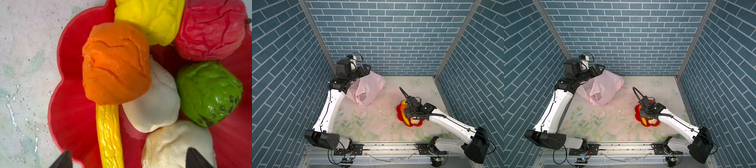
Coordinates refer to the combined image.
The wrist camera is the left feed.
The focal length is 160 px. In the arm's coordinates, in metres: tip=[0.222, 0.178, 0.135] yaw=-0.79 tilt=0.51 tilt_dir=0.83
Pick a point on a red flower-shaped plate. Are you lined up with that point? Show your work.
Red flower-shaped plate: pixel (249, 139)
Where the gripper would land: (127, 121)
Gap right in the picture: about 0.142 m
Gap up in the picture: about -0.024 m
Picture right, in the arm's axes = (cos(yaw), sin(yaw)) = (cos(-0.79), sin(-0.79)) = (0.704, -0.710)
Picture up, in the arm's axes = (-sin(yaw), cos(yaw)) = (0.710, 0.704)
Move = gap right * picture right + gap up * picture up = 0.142 * (0.704, -0.710) + (-0.024) * (0.710, 0.704) = (0.083, -0.118) m
Target = tip + move = (0.222, 0.178) + (0.083, -0.118) = (0.305, 0.060) m
Length of the move = sqrt(0.083^2 + (-0.118)^2) = 0.144 m
Lined up (within 0.02 m)? 0.144 >= 0.02, so no
